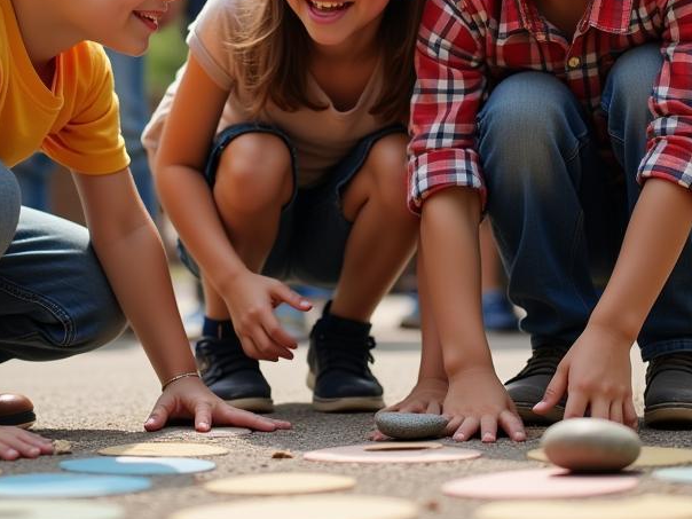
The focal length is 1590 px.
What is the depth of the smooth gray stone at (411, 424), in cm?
238.3
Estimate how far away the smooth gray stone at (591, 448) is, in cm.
199.9
